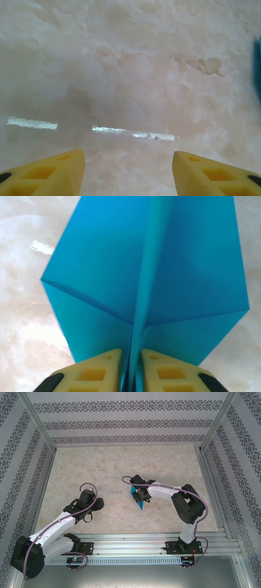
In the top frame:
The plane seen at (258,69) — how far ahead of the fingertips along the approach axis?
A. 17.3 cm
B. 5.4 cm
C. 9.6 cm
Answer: A
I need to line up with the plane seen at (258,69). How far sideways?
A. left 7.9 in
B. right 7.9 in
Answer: B
